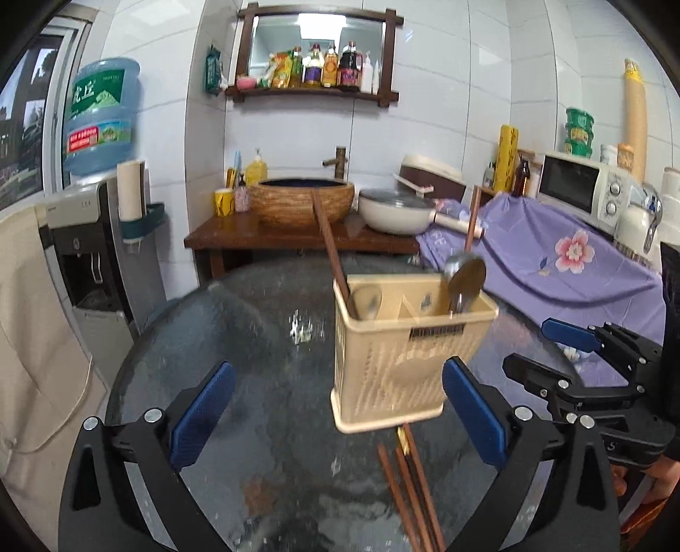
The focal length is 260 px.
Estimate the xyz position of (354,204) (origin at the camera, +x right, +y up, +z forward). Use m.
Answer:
(0.068, 0.369, 1.147)

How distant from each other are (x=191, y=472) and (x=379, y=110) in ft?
4.423

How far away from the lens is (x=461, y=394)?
89 mm

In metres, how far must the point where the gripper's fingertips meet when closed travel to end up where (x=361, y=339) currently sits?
0.058

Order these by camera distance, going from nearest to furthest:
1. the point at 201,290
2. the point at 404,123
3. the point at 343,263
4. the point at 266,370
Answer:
the point at 266,370 → the point at 201,290 → the point at 343,263 → the point at 404,123

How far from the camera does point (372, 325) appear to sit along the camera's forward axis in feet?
0.597

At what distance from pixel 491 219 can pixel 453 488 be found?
1.053 m

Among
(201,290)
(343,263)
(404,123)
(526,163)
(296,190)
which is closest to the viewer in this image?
(201,290)

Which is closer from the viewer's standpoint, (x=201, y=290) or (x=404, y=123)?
(x=201, y=290)

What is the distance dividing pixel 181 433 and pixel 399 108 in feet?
4.397

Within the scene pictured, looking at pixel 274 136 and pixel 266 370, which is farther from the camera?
pixel 274 136

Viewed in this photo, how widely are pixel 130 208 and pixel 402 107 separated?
1.184 metres

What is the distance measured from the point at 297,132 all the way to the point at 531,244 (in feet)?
3.571

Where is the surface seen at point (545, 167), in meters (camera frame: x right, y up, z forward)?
(0.895, 0.513, 0.778)

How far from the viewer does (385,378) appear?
21.7 cm

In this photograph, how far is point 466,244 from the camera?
255 millimetres

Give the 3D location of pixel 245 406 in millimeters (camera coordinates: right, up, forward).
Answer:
(-112, -145, 274)

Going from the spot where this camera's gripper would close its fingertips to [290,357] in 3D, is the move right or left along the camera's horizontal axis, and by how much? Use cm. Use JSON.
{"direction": "left", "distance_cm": 7.0}

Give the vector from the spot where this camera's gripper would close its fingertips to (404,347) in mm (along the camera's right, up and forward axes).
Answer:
(51, -14, 68)

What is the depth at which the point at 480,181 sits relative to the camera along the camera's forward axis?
47.61 inches

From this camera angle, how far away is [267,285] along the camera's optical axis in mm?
531

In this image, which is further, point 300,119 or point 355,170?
point 355,170

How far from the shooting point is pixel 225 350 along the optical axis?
0.355 m

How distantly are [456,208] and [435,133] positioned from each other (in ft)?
1.687

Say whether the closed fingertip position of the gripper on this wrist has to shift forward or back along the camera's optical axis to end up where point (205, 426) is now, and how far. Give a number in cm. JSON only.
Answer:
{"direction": "back", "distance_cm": 5.5}

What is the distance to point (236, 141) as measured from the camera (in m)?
1.013

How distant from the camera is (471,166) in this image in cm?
116.4
